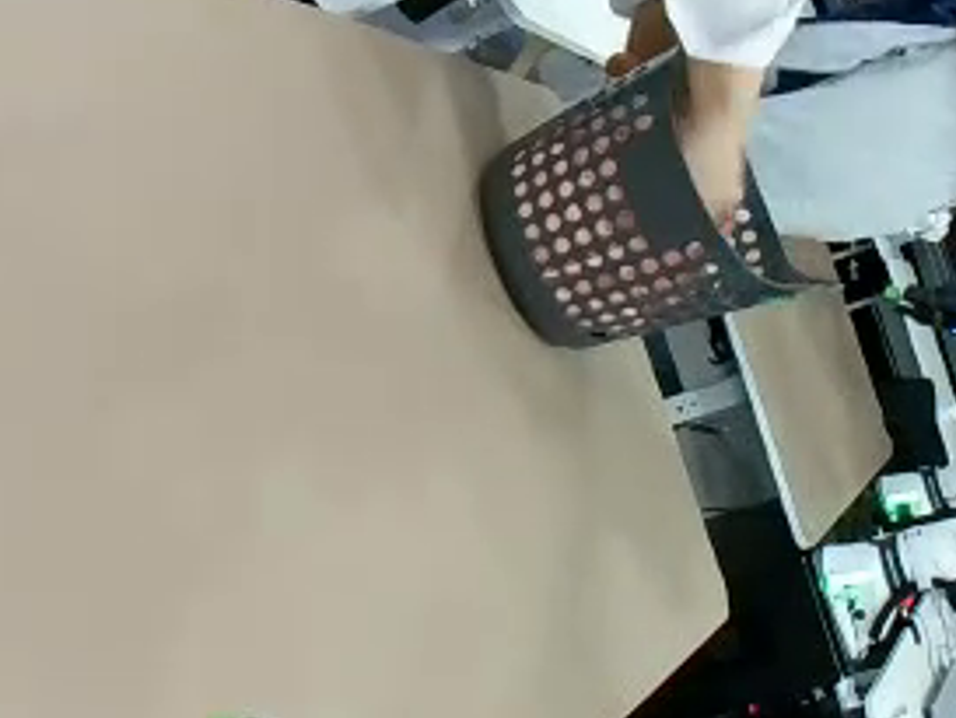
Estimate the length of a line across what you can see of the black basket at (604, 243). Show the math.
Actual size ≈ 20.1 cm
Edges: (569, 108), (677, 324)
Apparent size = √((677 - 569)² + (324 - 108)²) = 241 px
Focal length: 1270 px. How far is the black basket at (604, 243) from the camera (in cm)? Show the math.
Depth = focal length · actual size / apparent size = 1270 · 20.1 / 241 = 105.9 cm
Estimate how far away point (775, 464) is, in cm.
212.1
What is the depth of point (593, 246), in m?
1.01
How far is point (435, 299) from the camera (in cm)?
93.6
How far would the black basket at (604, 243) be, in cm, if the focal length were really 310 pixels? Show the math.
Depth = focal length · actual size / apparent size = 310 · 20.1 / 241 = 25.9 cm
